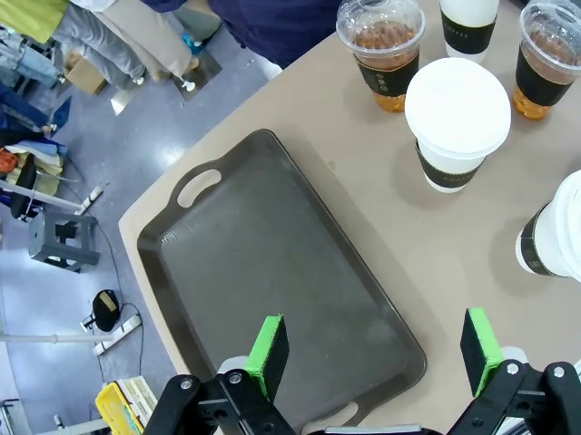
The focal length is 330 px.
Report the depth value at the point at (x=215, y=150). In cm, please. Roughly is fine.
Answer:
That's 51 centimetres.
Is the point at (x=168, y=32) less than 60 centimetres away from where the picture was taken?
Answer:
No.
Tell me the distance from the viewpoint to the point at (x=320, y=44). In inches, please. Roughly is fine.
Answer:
Around 19 inches.
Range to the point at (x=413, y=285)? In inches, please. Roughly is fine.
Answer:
Estimated at 14 inches.
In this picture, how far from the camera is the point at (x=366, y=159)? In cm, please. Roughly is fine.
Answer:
42 centimetres, roughly.
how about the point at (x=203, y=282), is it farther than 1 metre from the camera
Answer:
No.
